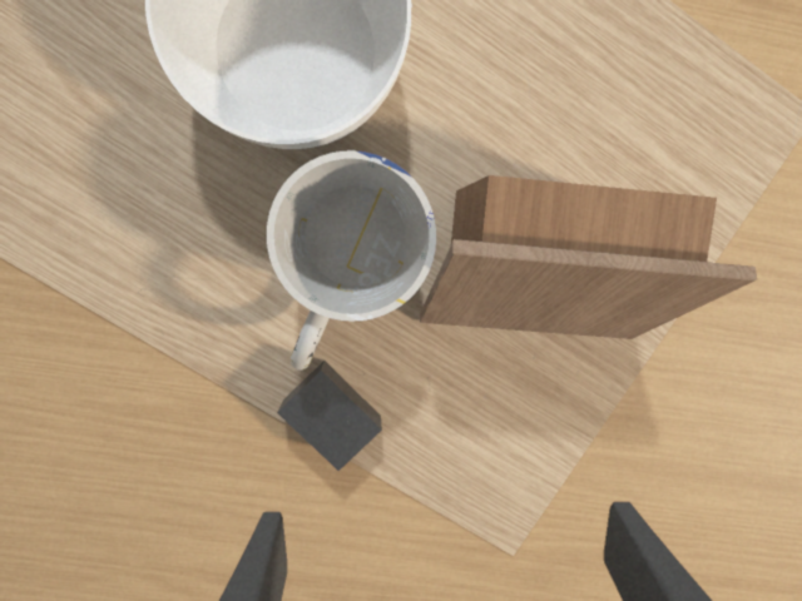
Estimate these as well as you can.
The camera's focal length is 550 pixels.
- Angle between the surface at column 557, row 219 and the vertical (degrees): 90
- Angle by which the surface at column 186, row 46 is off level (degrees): 73
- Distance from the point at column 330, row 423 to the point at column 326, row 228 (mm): 111
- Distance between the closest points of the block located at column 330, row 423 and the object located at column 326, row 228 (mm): 11
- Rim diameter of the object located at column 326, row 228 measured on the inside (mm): 70
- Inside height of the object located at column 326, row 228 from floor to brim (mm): 70
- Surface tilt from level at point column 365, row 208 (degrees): 0
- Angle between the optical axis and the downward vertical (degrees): 8
